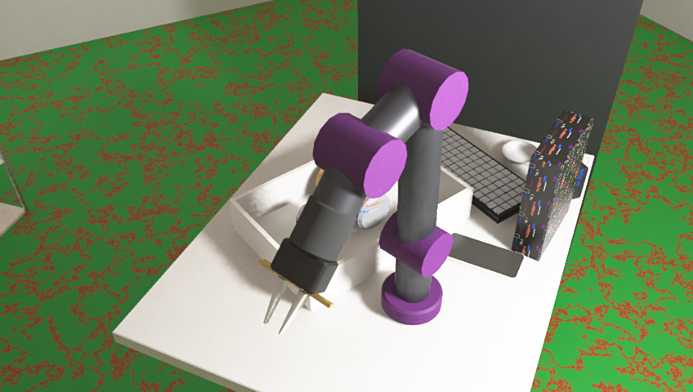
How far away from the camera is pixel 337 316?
111.8cm

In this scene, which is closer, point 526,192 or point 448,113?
point 448,113

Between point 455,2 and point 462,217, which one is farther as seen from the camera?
point 455,2

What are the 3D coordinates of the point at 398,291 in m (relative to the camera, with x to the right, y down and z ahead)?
(0.086, 0.157, 1.093)

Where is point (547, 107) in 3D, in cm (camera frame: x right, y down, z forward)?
(51.5, -22.7, 169.2)

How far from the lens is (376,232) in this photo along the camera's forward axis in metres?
1.266

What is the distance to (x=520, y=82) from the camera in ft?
5.512

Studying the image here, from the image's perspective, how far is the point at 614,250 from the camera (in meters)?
2.254

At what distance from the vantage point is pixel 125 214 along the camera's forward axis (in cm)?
242.6

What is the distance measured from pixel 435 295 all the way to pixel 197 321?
0.403m

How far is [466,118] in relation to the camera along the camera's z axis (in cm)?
181.5

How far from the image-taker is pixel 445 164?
139.9 centimetres

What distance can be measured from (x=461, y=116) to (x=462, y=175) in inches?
19.24

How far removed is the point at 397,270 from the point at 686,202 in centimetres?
180.2

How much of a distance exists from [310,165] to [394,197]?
18.3 centimetres

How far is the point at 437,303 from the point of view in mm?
1093

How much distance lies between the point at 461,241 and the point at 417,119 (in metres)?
0.474

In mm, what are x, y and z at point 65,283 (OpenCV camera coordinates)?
(-923, 289, 2173)

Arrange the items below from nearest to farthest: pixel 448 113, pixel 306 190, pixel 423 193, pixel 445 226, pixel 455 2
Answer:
pixel 448 113 → pixel 423 193 → pixel 445 226 → pixel 306 190 → pixel 455 2

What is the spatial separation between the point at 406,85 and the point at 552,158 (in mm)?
378

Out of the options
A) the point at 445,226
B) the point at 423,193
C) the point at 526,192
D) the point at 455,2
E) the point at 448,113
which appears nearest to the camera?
the point at 448,113

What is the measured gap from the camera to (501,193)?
1325mm

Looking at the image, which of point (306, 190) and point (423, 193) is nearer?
point (423, 193)
